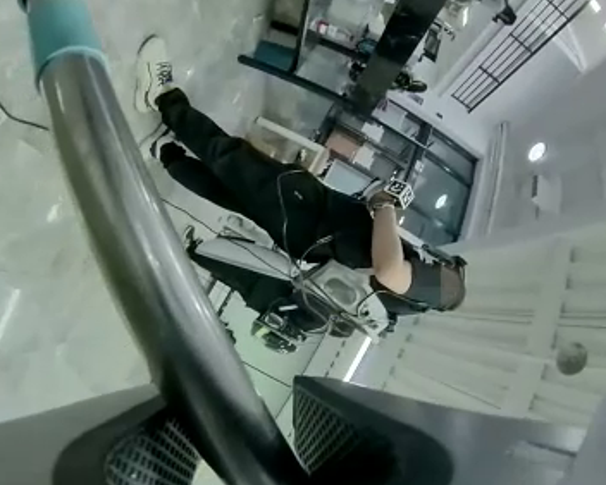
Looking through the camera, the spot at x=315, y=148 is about 96.7 in away.
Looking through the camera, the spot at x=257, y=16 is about 49.9 in away.
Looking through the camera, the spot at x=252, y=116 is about 86.4 in away.
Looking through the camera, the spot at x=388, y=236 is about 32.4 in away.
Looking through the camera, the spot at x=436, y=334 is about 119.5 in away.
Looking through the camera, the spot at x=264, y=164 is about 35.0 in away.
